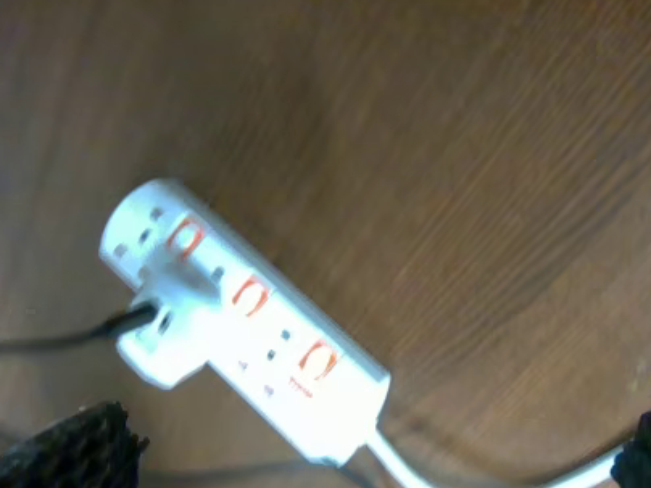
At what distance from the camera does the point at (524,171) appear? A rough figure will do.
248 mm
how far away is the point at (451,446) from the camera in this shot
A rough figure will do.
294 mm
So how far is the point at (450,126) from the point at (451,446)? A rough figure will do.
180 mm
Distance of the point at (79,326) from the lens? A rough figure will do.
419 mm
What distance is the point at (477,198) from the camera at? A rough figure will do.
261 mm
Estimate the real-world distance between the point at (366,324) and the point at (524,171). A rough figure will do.
124 mm
